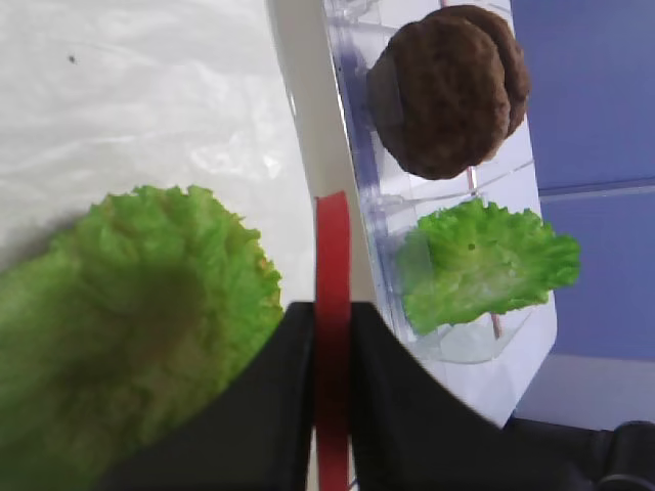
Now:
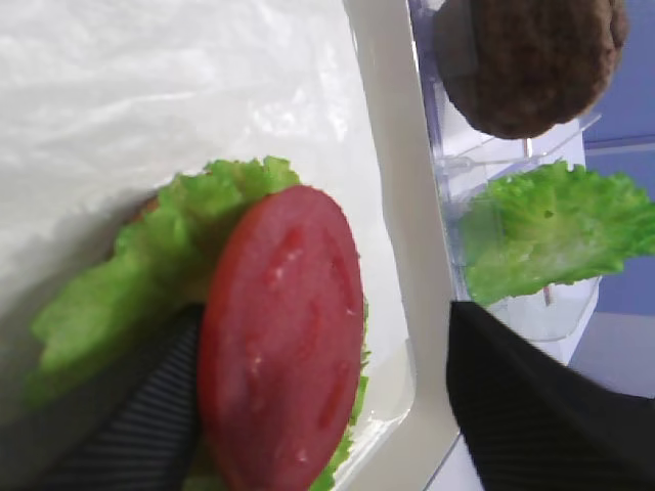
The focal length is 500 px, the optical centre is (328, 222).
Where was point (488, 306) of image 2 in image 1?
[428, 332]
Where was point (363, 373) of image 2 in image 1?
hidden
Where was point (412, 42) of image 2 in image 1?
[338, 97]
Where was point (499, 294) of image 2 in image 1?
[436, 321]
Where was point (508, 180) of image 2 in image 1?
[436, 216]
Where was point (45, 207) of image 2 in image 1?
[2, 221]
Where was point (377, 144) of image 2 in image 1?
[310, 182]
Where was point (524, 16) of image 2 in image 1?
[437, 77]
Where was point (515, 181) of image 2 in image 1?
[441, 217]
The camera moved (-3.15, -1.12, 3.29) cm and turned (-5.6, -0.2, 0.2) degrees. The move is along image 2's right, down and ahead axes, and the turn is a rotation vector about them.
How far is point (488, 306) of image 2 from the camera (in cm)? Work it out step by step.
Match in image 1: (428, 332)
Lens distortion: small
Corrected for the turn = (428, 332) rotated by (5.6, 0.2, -0.2) degrees = (428, 281)
Disparity in x = 428 - 488 = -60 px
Pixels from centre = 428 - 328 = 100 px
Depth = (focal length * move right - pixels from centre * move ahead) / disparity = (500 * (-3.15) - 100 * 3.29) / (-60) = (-1575 - 329) / (-60) = -1904 / (-60) = 31.7 cm
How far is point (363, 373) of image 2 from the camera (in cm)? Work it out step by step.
Match in image 1: hidden, so can't triangulate
Depth by eye ≈ 22.0 cm
